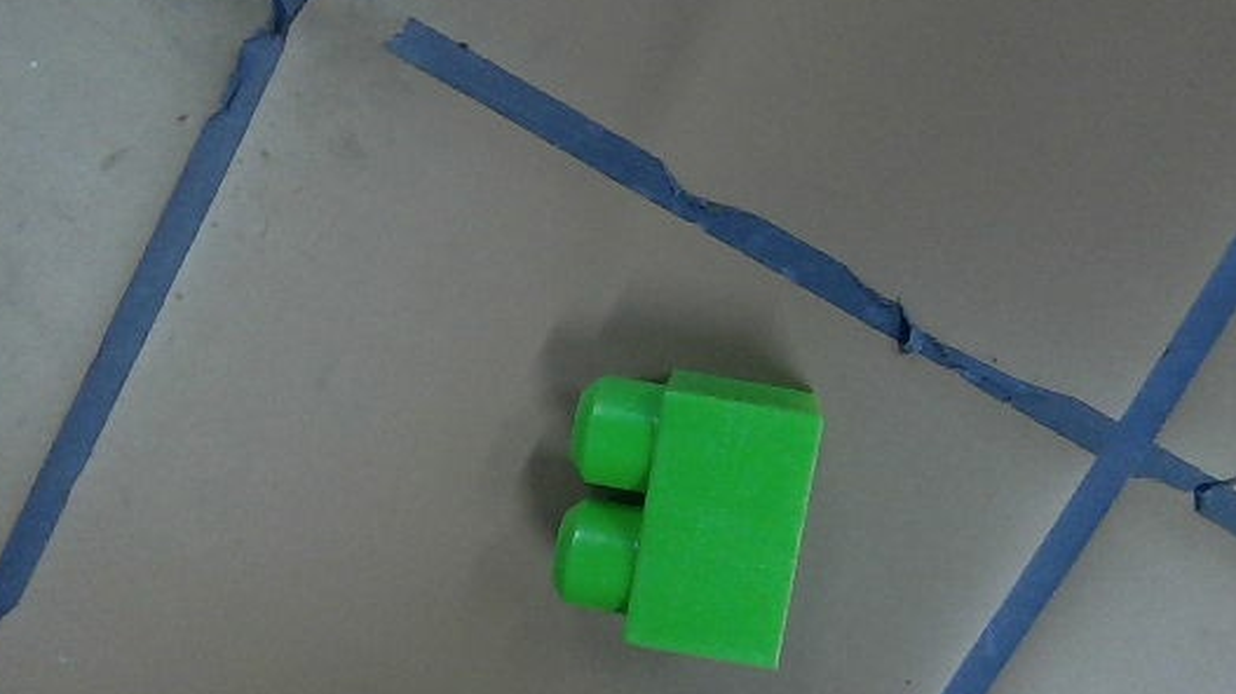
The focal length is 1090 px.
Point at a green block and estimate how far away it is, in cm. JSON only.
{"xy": [695, 563], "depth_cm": 25.4}
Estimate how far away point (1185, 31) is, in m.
0.261
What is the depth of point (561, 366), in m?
0.283
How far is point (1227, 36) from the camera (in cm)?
26.1
